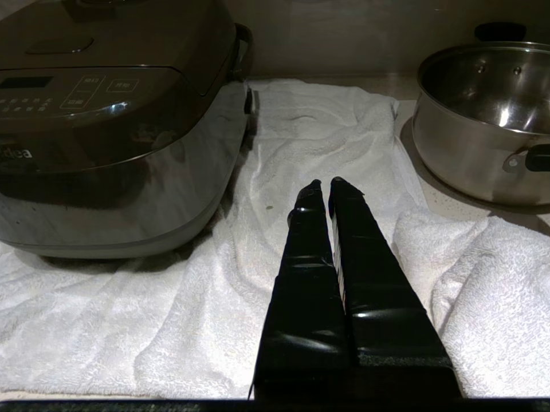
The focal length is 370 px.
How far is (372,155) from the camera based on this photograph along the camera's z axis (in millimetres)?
513

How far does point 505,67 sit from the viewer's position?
0.514m

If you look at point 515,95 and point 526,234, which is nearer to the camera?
point 526,234

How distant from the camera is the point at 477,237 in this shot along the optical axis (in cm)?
32.7

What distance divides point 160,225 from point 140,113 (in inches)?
4.17

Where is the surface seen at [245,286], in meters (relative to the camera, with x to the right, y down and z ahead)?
(-0.029, 0.080, 0.366)

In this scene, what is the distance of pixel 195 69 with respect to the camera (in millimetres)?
335

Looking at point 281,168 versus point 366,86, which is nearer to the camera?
point 281,168

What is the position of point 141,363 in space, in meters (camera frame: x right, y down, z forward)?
(-0.115, 0.136, 0.323)

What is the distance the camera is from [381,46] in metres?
0.620

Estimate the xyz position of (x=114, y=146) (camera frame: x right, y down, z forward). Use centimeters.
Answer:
(-12.1, -4.5, 28.8)

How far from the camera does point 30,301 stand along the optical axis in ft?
1.255

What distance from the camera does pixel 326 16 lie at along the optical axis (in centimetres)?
60.2

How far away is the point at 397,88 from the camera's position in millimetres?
628

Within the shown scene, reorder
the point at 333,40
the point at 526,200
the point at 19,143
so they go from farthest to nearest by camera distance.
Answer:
the point at 333,40 > the point at 526,200 > the point at 19,143

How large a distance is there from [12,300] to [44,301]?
3.6 centimetres

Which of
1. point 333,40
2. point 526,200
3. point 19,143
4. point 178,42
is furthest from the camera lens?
point 333,40

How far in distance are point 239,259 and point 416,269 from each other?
7.04 inches

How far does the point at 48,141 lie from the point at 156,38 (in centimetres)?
13.9

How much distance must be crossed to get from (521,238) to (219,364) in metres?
0.276

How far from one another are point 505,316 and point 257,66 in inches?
22.43

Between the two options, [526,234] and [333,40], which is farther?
[333,40]

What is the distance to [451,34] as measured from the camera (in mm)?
590
